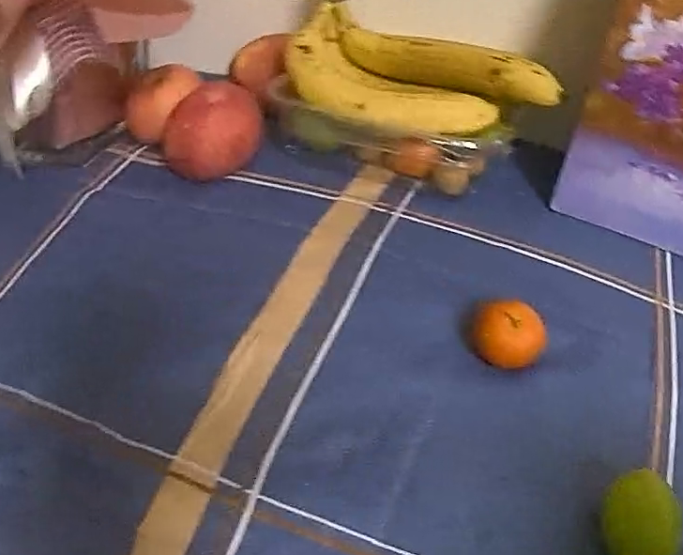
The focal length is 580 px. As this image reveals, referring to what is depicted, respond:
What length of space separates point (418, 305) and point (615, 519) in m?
0.169

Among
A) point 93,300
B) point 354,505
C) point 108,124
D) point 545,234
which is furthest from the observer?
point 108,124

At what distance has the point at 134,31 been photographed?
32.1 centimetres

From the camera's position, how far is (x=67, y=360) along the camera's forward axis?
0.311 m

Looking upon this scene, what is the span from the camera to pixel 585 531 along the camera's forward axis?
0.777 feet

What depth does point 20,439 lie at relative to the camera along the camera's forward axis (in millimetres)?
273

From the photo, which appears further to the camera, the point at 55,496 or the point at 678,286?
the point at 678,286

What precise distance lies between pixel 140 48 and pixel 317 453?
0.407 m

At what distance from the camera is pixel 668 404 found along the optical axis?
11.40 inches

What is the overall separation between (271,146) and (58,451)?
0.290 m

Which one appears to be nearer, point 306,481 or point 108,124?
point 306,481

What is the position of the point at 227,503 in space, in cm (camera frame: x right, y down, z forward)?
(-5.7, 10.1, 25.0)

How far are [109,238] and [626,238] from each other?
1.250ft

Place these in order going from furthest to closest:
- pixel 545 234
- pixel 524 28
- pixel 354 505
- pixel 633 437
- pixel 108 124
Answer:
1. pixel 108 124
2. pixel 524 28
3. pixel 545 234
4. pixel 633 437
5. pixel 354 505

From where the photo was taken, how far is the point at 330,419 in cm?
28.4

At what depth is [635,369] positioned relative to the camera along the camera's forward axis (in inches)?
12.13

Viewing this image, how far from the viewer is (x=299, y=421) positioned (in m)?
0.283

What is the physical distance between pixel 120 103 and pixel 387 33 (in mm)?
234

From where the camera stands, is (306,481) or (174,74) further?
(174,74)

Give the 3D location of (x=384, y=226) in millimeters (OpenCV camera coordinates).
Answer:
(28, -35, 393)

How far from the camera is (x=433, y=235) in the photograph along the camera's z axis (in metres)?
0.390

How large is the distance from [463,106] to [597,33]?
0.453 ft

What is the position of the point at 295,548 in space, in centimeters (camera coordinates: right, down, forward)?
(-2.5, 11.7, 23.5)
